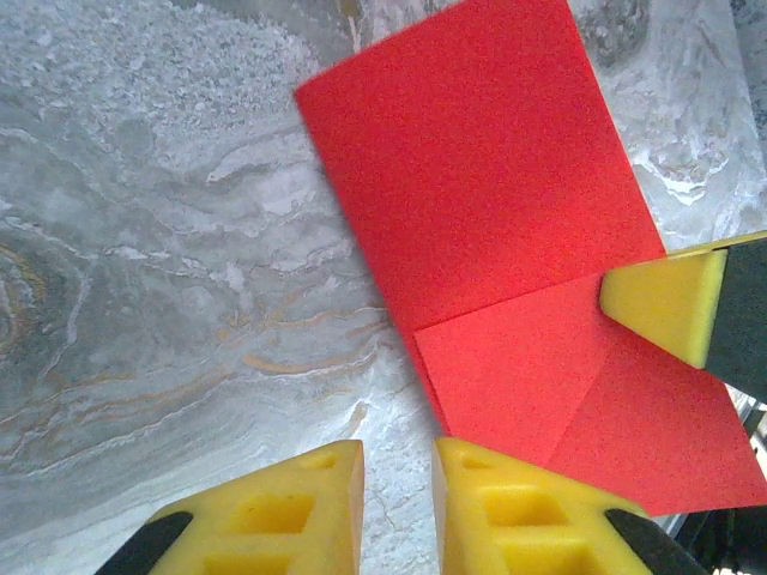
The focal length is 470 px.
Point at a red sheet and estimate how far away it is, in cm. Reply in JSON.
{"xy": [467, 140], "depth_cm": 16.6}
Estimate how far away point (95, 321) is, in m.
0.135
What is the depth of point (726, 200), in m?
0.379
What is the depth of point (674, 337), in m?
0.138
